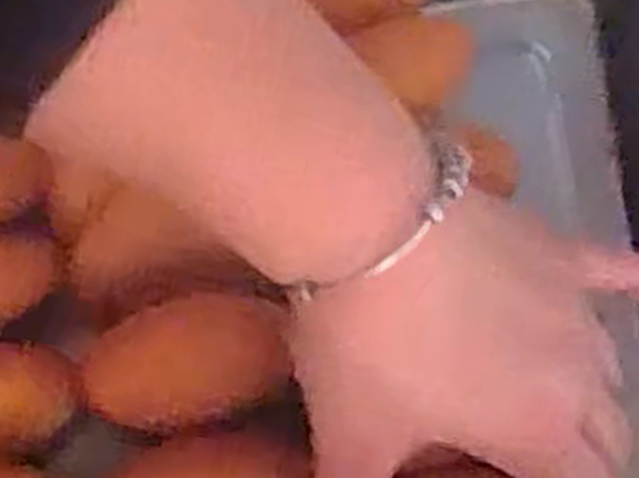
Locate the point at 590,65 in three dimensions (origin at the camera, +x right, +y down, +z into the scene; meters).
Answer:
(0.111, -0.071, 0.524)

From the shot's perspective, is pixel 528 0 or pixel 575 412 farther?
pixel 528 0

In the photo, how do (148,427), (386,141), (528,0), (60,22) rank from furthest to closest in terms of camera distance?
(528,0)
(148,427)
(386,141)
(60,22)

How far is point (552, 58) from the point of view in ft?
1.731

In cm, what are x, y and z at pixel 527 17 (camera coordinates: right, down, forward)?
(8.5, -9.1, 52.3)

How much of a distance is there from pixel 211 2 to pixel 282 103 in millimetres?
34

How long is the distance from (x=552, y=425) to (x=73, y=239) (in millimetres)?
176

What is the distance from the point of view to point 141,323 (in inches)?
17.14

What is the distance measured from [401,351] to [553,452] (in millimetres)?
65

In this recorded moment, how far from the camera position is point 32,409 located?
0.432 metres

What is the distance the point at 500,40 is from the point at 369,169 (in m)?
0.195

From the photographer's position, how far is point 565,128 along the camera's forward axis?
0.531m

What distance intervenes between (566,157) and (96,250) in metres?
0.210

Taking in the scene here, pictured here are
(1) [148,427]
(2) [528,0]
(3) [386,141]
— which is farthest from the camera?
(2) [528,0]

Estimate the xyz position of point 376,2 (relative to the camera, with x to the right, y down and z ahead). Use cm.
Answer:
(2.0, -8.4, 45.2)

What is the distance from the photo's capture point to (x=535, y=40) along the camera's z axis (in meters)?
0.526

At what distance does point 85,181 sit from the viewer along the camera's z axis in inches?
17.11

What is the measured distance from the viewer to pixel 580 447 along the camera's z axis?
0.392 meters

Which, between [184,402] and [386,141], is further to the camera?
[184,402]

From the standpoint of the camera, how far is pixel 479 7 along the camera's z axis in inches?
20.59

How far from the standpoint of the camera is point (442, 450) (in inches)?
15.28
